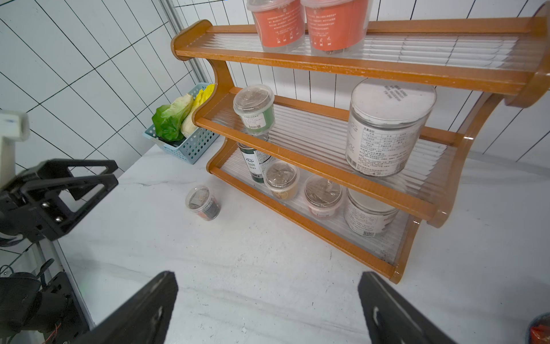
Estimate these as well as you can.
Prompt: What's the sideways correction so the jaws line up with the large jar seen at (390, 108)? Answer in m.
Response: 0.134 metres right

Prompt: Camera view: the short jar seen at (367, 214) left or right of the gripper?
Response: Right

Prompt: In the wrist cam view, is the large jar seen at (390, 108) up or down from where the gripper points, and by how much? Answer in m.
Response: 0.052 metres up

Prompt: How much does the wrist need to advance for the fingertips to be even with the short jar seen at (367, 214)? Answer in m.
Response: 0.187 metres

Prompt: How much approach distance remains between the fingertips and the large jar seen at (390, 108)? Answer in m.
Response: 0.157 metres

